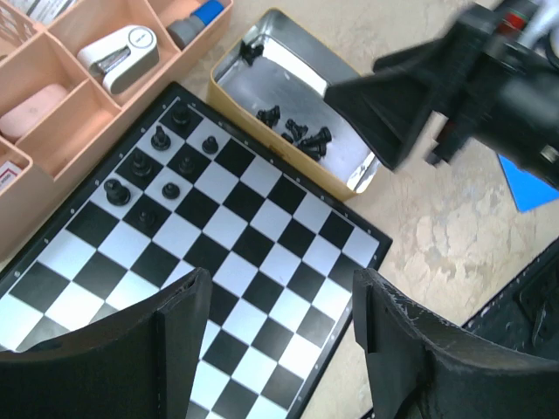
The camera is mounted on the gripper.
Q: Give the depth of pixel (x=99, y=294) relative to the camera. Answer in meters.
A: Maybe 0.33 m.
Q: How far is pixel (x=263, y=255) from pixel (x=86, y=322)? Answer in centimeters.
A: Around 16 cm, point to point.
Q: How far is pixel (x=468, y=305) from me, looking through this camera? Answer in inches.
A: 17 in from the camera.
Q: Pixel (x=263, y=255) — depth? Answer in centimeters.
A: Around 37 cm.
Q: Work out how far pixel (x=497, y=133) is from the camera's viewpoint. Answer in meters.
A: I'd estimate 0.21 m.
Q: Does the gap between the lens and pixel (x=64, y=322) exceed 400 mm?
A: No
